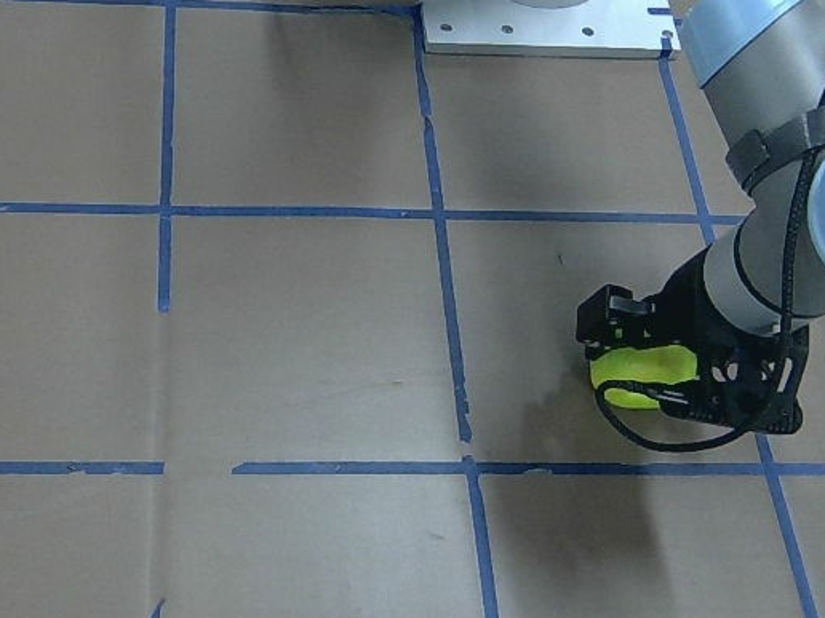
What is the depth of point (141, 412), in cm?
87.2
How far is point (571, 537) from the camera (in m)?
0.839
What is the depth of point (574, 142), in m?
1.033
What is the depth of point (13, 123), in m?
1.007
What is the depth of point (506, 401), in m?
0.894
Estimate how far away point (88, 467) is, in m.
0.849
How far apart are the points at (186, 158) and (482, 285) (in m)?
0.283
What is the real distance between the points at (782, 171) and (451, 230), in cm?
38.4
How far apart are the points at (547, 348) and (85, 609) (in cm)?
42.2
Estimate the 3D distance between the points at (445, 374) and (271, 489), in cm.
17.5
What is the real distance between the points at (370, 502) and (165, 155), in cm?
36.2
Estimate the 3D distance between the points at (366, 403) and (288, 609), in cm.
17.6
